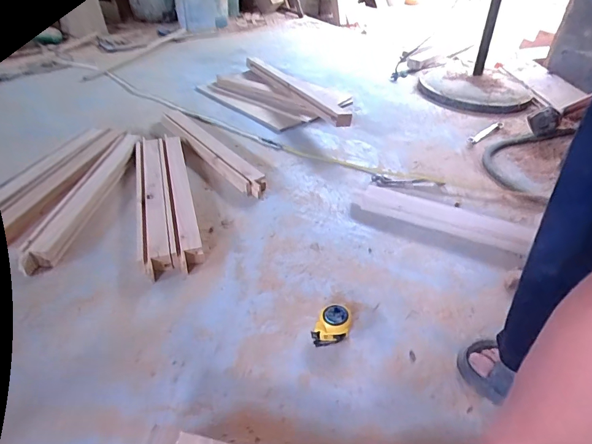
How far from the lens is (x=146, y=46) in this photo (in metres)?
1.81

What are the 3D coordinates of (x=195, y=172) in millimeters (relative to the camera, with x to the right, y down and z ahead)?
(-256, -126, 996)

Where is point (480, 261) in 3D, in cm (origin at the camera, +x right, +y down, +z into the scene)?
(38.1, 8.2, 81.0)

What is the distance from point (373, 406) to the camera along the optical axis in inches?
22.25

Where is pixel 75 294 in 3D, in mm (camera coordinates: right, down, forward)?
(-382, 126, 678)

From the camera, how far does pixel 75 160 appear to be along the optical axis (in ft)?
3.16

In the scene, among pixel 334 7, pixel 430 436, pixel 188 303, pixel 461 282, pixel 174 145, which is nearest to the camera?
pixel 430 436

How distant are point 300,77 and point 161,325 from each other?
1.15 metres

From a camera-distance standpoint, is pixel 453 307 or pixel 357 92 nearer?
pixel 453 307

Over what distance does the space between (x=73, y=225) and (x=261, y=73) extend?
37.42 inches

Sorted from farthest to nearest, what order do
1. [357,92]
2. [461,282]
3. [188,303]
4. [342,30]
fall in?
[342,30], [357,92], [461,282], [188,303]

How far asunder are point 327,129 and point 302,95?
175 millimetres

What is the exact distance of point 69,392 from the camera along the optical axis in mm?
555

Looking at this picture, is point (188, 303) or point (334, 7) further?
point (334, 7)

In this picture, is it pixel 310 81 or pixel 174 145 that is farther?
pixel 310 81

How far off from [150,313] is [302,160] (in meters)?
0.60

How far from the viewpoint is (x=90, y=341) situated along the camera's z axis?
2.024 feet

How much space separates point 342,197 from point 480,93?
88.1 centimetres

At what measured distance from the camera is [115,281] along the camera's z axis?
0.71 metres

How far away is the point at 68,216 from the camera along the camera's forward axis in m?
0.81

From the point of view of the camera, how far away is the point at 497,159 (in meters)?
1.14

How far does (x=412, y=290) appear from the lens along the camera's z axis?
73.7cm

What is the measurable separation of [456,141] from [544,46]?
1.29 m
